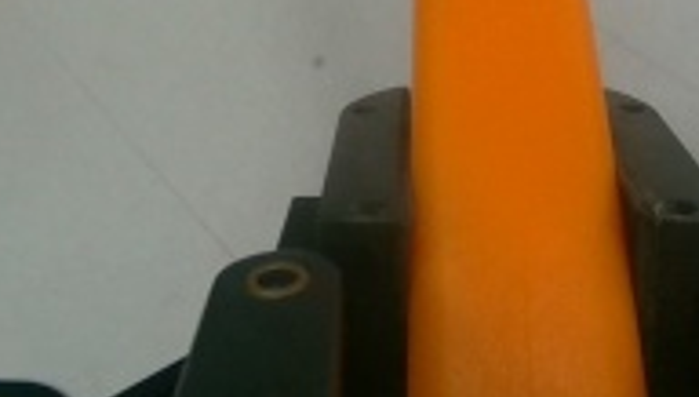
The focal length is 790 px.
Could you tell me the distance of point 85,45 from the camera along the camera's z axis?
211 millimetres

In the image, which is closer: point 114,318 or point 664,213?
point 664,213

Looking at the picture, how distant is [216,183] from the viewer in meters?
0.182

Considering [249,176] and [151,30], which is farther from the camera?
[151,30]

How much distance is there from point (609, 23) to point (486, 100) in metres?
0.096

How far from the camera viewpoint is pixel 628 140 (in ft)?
0.296

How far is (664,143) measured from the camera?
0.089 meters

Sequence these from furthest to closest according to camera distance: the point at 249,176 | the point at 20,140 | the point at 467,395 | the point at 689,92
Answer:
the point at 20,140 → the point at 249,176 → the point at 689,92 → the point at 467,395

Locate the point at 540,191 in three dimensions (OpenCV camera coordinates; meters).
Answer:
(0.020, -0.001, 0.082)

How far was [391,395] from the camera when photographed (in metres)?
0.082

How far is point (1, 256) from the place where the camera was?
0.626ft

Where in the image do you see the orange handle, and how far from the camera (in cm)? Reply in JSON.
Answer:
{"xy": [515, 38], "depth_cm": 9.2}

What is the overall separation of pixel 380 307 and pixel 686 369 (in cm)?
3.1

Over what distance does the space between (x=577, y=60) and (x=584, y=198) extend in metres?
0.019

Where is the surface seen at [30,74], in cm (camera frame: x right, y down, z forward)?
(-8.3, -3.3, 21.2)

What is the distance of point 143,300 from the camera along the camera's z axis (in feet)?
0.577

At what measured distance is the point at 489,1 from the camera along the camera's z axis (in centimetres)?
9.6

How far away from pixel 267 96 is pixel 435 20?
0.312 ft
